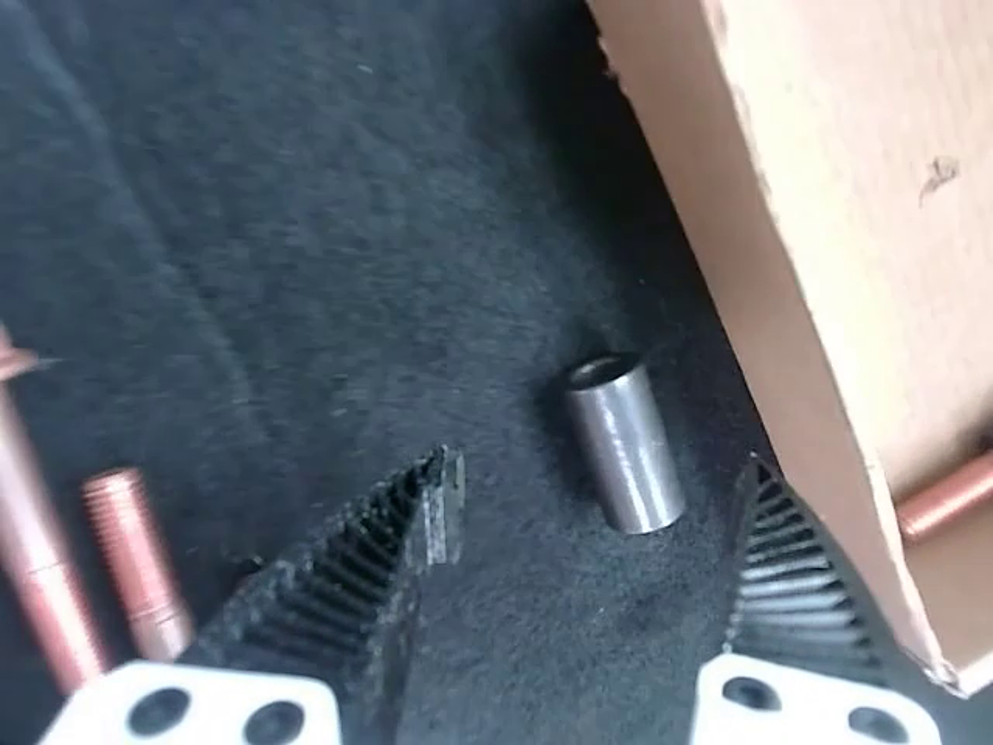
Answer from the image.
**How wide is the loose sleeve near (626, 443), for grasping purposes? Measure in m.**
That'd be about 0.020 m.

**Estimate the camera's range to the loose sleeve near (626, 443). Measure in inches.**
Around 6.4 in.

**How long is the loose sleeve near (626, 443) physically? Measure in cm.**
4.3 cm, roughly.

